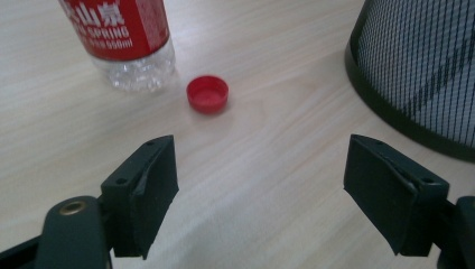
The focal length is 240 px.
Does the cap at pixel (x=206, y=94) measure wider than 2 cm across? yes
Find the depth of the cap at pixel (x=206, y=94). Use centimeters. Roughly 20.1 cm from the viewpoint.
